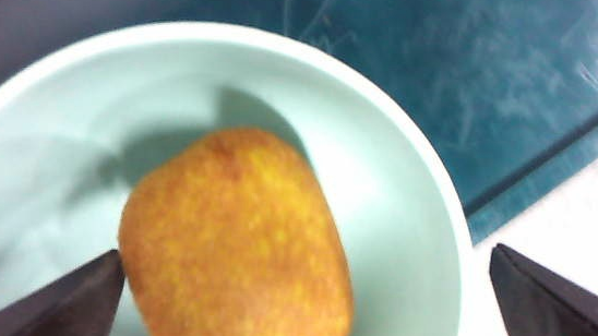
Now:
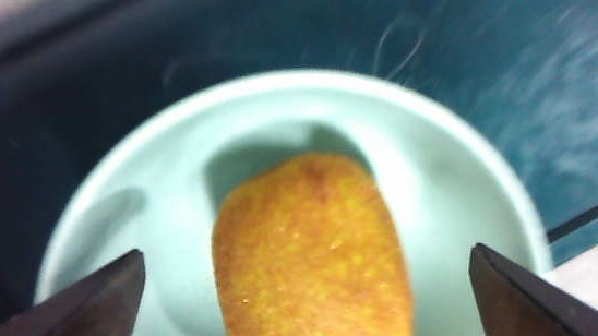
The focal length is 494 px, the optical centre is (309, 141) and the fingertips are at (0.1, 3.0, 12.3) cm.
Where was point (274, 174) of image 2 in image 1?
[179, 157]
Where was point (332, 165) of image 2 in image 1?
[242, 138]
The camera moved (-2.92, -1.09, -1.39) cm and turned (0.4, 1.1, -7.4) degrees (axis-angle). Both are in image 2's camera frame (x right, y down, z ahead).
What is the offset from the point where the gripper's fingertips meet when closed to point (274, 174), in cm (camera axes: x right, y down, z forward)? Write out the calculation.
Same point in image 1: (179, 157)
Lens distortion: small
With the camera's turn undone = (179, 157) rotated by (-0.4, -1.1, 7.4) degrees = (168, 143)
Disparity in x = 168 − 274 = -106 px
Pixels from centre = 168 − 309 = -141 px
Depth = (focal length × move right − pixels from centre × move ahead) / disparity = (494 × (-2.92) − (-141) × (-1.39)) / (-106) = (-1442.48 − 195.99) / (-106) = -1638.47 / (-106) = 15.5 cm
Right of the camera = (x − centre x) × depth / focal length = (274 − 309) × 15.5 / 494 = -1.1 cm
Down from the camera = (y − centre y) × depth / focal length = (174 − 141) × 15.5 / 494 = 1.0 cm
Offset = (right, down, depth) − fingertips = (-1.1, 1.0, 15.5) − (0.1, 3.0, 12.3) = (-1.2, -2.0, 3.2) cm
Would closing now pinch that exact spot? no
